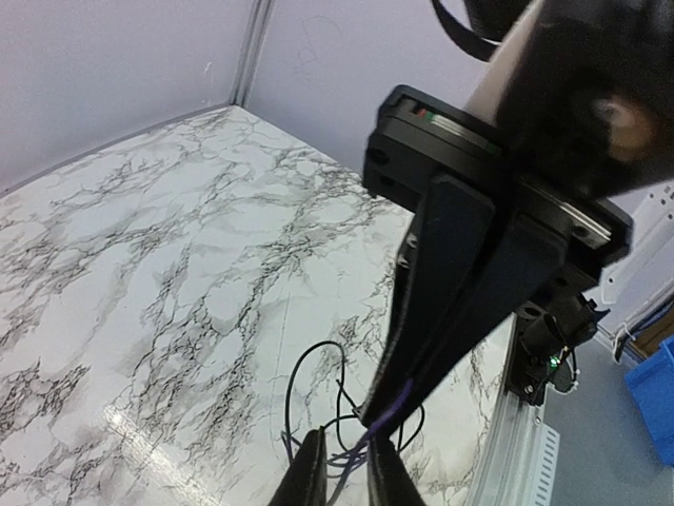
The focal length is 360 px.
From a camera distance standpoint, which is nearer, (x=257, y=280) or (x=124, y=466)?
(x=124, y=466)

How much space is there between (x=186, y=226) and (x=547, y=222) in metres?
0.435

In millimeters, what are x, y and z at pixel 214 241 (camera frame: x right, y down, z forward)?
(-165, -23, 432)

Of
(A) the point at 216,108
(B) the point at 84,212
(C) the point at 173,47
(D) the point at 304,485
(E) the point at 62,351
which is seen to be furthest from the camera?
(A) the point at 216,108

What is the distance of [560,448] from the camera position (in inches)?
14.98

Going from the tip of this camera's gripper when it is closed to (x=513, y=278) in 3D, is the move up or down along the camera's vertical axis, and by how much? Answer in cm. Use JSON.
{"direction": "up", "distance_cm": 4.8}

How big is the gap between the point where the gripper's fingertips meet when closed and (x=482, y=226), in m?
0.073

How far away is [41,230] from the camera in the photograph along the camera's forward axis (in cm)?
34.0

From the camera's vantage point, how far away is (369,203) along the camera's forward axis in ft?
1.995

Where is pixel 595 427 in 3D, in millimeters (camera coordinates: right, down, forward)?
(399, 265, 423)

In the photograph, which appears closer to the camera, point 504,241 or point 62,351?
point 504,241

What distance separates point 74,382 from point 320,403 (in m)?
0.245

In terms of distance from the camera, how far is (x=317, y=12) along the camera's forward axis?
0.586 m

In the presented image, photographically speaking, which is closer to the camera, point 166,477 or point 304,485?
point 304,485

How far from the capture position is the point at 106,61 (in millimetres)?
411

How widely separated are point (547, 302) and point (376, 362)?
0.281 m

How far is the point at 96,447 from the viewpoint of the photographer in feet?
0.739

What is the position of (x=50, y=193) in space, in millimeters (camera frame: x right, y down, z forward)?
(-418, -95, 381)

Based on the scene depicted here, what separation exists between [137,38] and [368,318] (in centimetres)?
56.5

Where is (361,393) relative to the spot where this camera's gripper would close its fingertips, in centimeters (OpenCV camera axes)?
(1.8, 8.8, 26.5)

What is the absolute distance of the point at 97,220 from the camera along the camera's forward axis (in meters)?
0.385

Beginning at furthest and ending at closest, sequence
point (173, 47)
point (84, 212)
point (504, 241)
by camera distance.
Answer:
point (173, 47), point (84, 212), point (504, 241)

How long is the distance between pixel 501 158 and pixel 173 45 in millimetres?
643

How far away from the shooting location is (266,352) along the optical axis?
1.164ft

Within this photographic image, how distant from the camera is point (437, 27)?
1.676 feet

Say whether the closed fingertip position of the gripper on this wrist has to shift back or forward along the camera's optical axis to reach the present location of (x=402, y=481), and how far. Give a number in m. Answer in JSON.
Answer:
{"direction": "back", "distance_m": 0.028}

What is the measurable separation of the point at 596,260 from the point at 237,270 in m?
0.379
